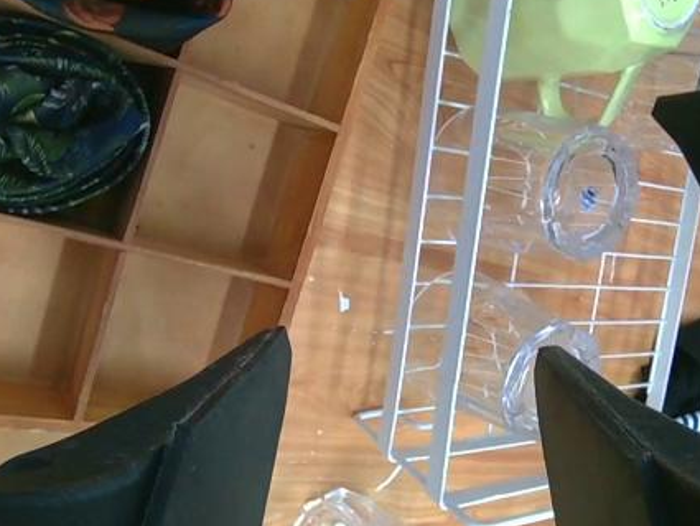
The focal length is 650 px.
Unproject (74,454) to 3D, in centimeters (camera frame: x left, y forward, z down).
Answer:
(3.3, 8.0, 2.3)

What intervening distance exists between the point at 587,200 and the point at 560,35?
79mm

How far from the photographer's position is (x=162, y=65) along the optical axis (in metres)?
0.29

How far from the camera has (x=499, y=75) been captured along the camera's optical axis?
0.29m

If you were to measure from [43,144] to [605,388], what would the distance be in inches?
9.40

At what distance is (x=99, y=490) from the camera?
0.06 metres

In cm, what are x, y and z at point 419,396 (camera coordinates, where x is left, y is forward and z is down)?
(-4.9, 45.0, 9.4)

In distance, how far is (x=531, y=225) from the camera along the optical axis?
1.011 feet

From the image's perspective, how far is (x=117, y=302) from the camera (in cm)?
34.1

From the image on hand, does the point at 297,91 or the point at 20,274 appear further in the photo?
the point at 297,91

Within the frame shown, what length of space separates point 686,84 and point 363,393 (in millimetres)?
268

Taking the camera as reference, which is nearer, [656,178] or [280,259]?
[280,259]

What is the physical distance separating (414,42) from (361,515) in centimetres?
30.7

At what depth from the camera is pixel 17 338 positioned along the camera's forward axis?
1.060 ft

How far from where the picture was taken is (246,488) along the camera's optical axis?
11.5 cm

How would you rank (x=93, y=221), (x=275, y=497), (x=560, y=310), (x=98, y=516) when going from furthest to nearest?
(x=560, y=310) > (x=275, y=497) > (x=93, y=221) > (x=98, y=516)

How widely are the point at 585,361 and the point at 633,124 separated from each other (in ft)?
0.49

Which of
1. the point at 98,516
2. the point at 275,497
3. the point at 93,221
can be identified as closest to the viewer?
the point at 98,516

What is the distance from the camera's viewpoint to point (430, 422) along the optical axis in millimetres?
459

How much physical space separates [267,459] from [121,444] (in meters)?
0.05

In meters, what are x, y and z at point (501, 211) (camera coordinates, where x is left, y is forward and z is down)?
(-0.077, 0.322, -0.026)

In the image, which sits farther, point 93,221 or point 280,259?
point 280,259

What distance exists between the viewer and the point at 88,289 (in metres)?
0.33
